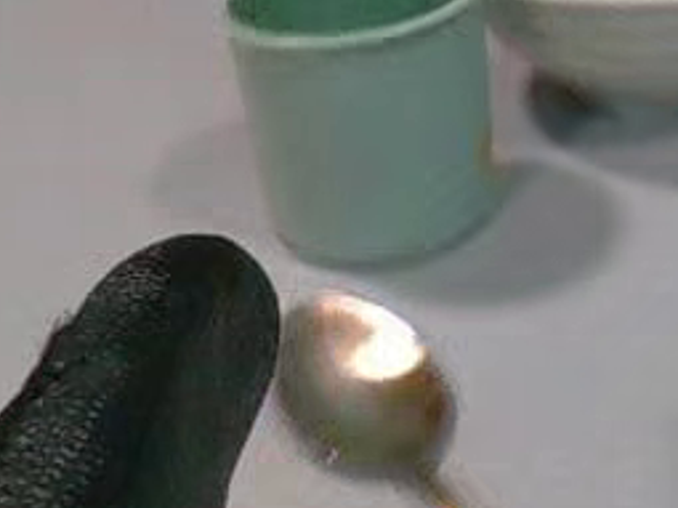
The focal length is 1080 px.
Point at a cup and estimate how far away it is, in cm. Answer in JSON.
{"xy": [357, 46], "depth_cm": 28.0}
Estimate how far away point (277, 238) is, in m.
0.35
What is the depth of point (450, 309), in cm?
31.4
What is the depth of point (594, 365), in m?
0.29
